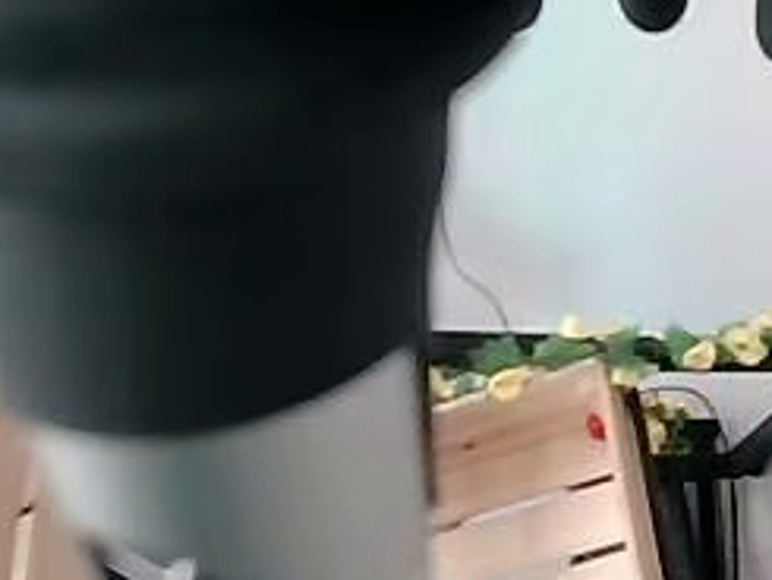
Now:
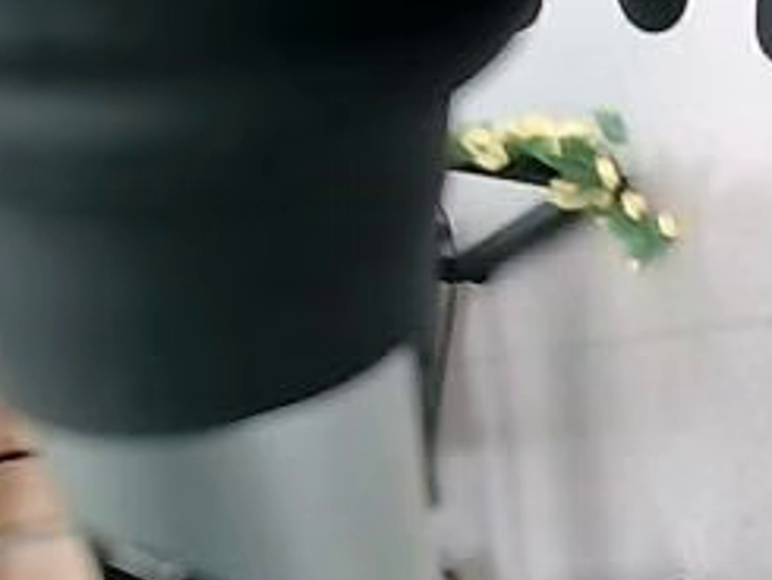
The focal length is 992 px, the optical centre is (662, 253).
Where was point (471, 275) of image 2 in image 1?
[747, 469]
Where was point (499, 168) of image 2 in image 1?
[759, 362]
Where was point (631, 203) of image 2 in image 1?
out of view
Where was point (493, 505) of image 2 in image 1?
out of view
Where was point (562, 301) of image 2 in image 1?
out of view
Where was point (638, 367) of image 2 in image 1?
out of view
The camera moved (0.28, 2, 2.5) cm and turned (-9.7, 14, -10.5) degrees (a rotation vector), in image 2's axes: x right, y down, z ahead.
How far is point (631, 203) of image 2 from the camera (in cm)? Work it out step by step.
Same point in image 1: out of view, so can't triangulate
Depth by eye ≈ 92.1 cm
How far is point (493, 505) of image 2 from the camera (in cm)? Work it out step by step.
Same point in image 1: out of view, so can't triangulate
Depth by eye ≈ 107.0 cm
